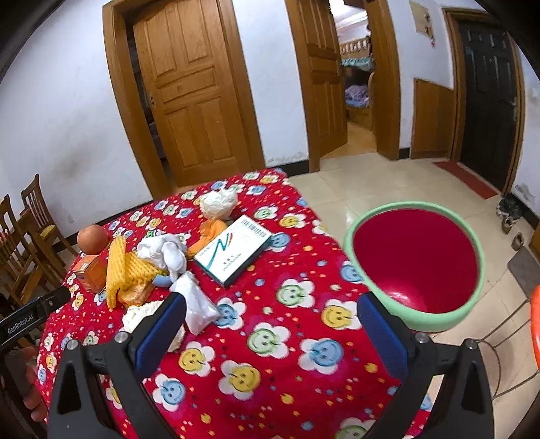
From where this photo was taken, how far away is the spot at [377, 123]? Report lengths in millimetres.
~1741mm.
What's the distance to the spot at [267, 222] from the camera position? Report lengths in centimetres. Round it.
~31cm.
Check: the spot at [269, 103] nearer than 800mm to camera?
No.
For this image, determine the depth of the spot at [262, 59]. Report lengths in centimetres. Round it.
~103cm.
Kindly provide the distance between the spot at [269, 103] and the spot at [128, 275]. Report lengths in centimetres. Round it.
~144cm.
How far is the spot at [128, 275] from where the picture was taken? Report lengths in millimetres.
~211mm.
